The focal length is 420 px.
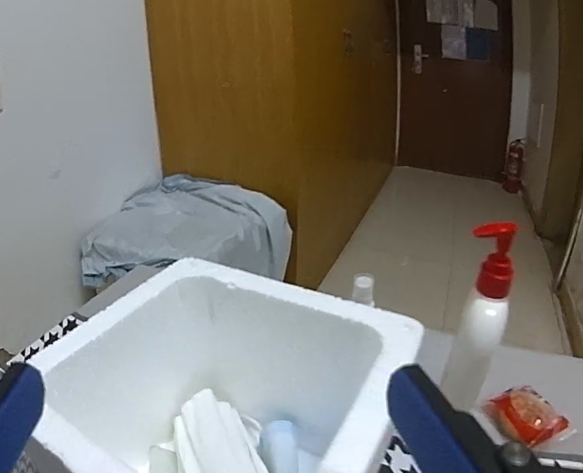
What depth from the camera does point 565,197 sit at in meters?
2.258

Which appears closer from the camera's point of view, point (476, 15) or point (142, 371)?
point (142, 371)

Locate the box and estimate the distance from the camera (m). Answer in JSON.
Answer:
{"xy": [215, 274], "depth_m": 0.279}

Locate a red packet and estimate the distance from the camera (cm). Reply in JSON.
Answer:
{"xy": [528, 416], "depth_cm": 31.5}

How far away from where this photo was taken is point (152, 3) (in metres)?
1.313

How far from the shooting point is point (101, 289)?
1.216 m

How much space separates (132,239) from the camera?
1221mm

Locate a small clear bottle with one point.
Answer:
(363, 288)

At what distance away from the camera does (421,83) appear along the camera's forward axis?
3379 mm

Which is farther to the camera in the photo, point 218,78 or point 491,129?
point 491,129

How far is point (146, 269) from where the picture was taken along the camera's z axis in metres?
0.603

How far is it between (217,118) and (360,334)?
1330 mm

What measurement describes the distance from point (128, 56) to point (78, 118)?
32.9 centimetres

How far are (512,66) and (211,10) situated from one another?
2.883 metres

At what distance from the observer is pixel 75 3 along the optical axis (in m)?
1.037

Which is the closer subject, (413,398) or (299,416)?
(413,398)

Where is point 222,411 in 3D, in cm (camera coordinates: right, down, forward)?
(-5.1, 13.8, 30.2)

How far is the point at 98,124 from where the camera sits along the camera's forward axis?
1.257m

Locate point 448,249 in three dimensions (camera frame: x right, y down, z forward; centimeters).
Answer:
(92.0, 6.8, 228.2)

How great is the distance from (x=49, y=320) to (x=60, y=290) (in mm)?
109
